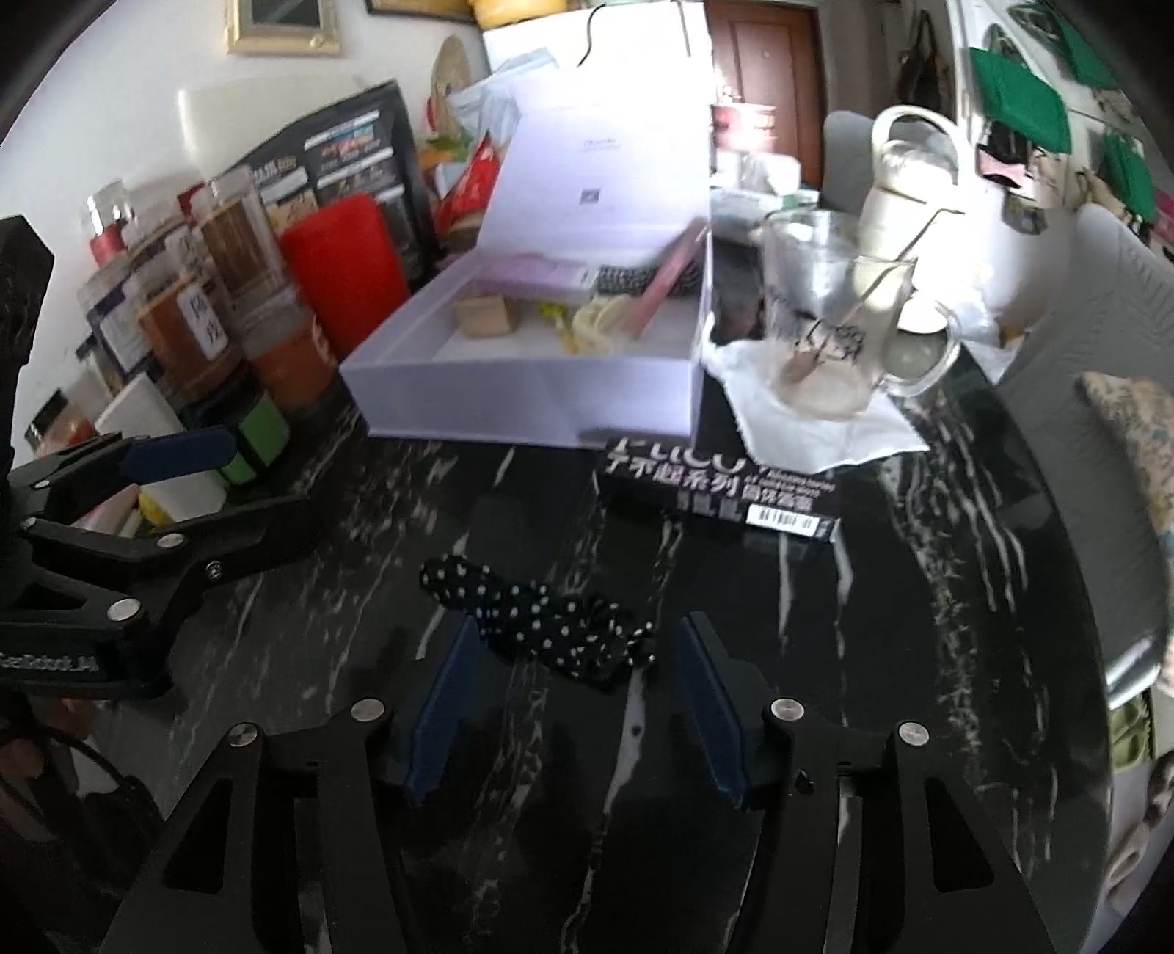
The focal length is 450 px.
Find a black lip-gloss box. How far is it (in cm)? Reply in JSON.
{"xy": [666, 475], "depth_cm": 20.4}
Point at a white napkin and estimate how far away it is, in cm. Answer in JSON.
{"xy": [780, 439], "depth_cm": 22.9}
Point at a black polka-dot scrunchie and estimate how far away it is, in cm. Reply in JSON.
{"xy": [585, 637], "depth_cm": 15.8}
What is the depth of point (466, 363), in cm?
22.7
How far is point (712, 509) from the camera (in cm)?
20.0
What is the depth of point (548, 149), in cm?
37.5
